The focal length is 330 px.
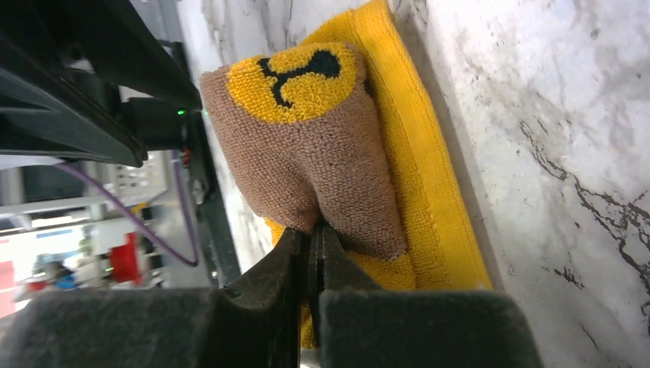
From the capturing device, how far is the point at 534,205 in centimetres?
10.3

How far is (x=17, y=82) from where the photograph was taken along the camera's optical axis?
0.125 meters

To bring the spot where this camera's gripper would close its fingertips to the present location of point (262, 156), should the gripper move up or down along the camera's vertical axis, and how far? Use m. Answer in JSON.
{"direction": "up", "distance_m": 0.029}

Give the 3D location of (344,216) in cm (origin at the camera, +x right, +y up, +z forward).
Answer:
(0.6, -1.1, 12.3)

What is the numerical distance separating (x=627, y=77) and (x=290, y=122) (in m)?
0.093

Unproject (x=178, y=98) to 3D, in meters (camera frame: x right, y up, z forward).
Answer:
(-0.081, 0.048, 0.179)

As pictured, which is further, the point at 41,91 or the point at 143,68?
the point at 143,68

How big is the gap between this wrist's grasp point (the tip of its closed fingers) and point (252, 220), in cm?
15.2

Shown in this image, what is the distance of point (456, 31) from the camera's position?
4.57 inches

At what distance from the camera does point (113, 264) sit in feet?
3.095

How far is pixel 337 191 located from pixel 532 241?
0.215 ft

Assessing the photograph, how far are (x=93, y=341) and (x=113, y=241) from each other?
2409 millimetres

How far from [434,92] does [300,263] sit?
81 mm

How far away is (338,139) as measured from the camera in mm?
115

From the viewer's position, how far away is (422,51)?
5.05 inches

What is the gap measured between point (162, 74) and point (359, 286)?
6.09 inches

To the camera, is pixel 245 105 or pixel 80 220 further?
pixel 80 220

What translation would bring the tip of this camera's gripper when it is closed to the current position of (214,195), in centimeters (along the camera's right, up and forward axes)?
(-12.1, 0.8, 22.4)

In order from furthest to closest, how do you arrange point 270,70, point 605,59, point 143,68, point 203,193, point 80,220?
point 80,220 → point 203,193 → point 143,68 → point 270,70 → point 605,59

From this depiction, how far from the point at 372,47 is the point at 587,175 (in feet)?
0.263

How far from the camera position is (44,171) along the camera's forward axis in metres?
1.745

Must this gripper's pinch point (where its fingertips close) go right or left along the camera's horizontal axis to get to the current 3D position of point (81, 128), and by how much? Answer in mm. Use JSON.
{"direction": "left", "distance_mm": 97}

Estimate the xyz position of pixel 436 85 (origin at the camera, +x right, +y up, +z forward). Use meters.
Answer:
(0.041, 0.038, 0.125)

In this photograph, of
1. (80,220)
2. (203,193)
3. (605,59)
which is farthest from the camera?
(80,220)

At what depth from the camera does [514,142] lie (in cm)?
10.5

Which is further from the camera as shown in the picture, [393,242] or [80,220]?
[80,220]

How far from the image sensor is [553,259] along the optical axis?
101mm
